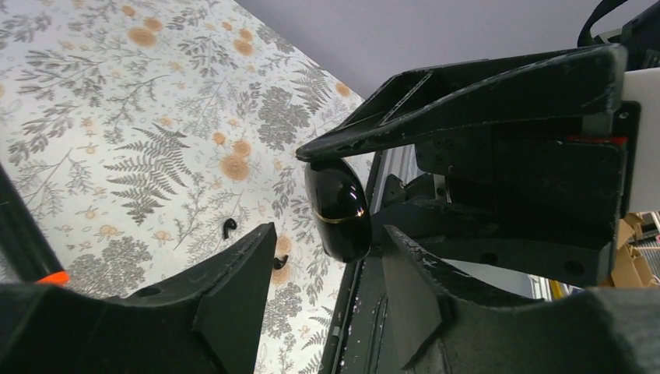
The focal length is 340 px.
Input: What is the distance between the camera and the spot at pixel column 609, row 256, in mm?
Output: 137 mm.
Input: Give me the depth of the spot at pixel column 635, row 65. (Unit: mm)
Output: 162 mm.
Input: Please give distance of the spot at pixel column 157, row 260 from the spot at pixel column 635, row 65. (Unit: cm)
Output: 46.4 cm.
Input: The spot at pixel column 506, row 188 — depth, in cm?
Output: 16.4 cm.
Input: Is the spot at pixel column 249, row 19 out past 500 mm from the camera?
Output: Yes.
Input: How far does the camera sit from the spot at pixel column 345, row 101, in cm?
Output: 76.7 cm.
